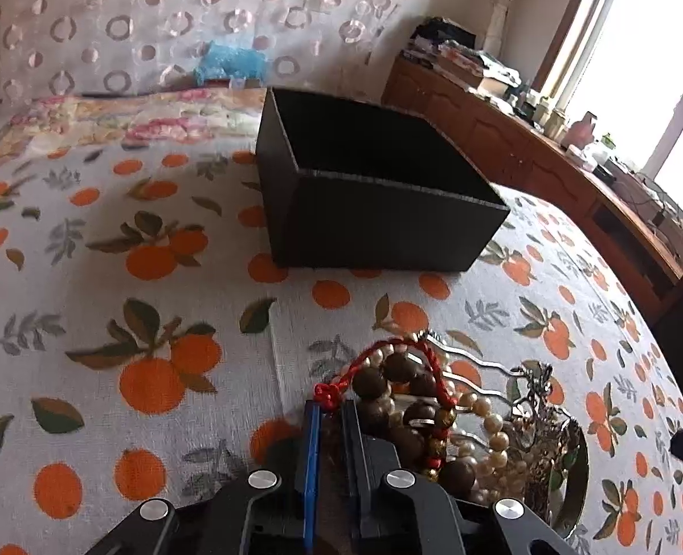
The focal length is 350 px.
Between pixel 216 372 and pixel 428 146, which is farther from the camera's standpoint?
pixel 428 146

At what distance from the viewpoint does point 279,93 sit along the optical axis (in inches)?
8.66

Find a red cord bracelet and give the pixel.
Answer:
(331, 390)

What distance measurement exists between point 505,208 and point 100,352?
0.22 metres

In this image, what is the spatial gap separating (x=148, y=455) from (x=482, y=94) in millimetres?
1876

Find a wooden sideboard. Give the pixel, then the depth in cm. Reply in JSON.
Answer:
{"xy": [559, 164], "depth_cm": 114.9}

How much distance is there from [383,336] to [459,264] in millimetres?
81

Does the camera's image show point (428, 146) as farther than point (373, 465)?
Yes

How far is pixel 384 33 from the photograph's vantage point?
176.4 centimetres

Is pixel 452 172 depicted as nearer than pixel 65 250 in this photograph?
No

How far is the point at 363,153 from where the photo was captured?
0.868 feet

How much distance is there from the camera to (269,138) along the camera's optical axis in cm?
19.9

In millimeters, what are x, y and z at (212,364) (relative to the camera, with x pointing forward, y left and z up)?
(130, 52, -34)

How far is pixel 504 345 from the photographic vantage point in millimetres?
191

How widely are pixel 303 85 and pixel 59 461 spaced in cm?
215.5

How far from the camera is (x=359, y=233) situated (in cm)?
17.3

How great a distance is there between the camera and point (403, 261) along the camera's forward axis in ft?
0.65

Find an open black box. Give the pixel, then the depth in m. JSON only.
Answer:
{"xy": [377, 199], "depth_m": 0.157}

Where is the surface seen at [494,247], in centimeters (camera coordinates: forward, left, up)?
(26.8, -12.5, 2.8)

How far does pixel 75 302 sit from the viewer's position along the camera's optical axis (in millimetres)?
127
